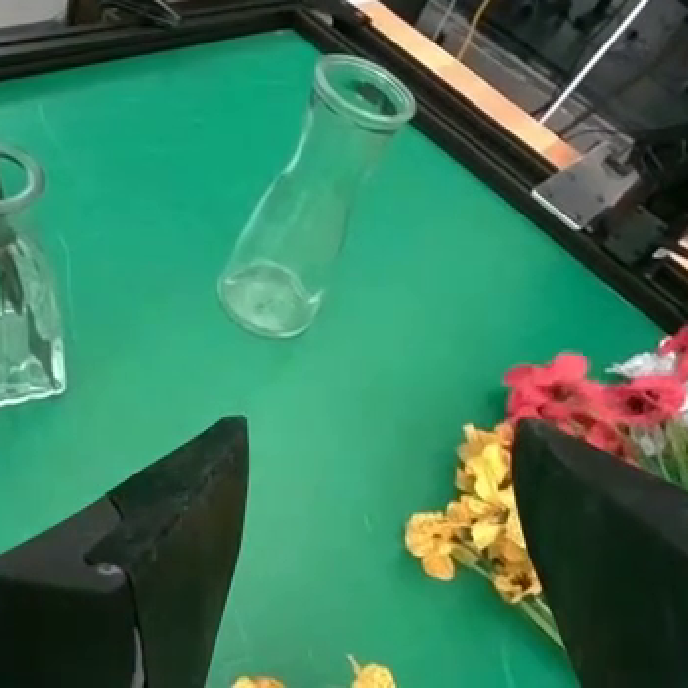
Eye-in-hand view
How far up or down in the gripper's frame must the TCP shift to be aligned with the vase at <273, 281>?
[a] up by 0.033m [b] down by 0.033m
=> [b] down by 0.033m
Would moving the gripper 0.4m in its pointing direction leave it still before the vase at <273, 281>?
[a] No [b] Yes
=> [a] No
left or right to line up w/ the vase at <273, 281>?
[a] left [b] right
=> [a] left
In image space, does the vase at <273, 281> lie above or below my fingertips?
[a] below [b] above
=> [b] above
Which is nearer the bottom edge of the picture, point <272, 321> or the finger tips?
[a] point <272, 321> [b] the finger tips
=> [b] the finger tips
